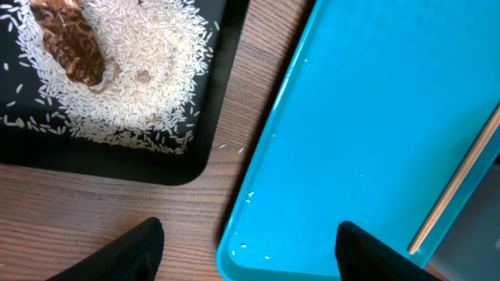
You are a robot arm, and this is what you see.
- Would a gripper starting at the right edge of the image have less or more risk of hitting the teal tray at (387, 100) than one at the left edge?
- More
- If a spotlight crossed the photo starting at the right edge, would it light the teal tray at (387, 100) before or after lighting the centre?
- Before
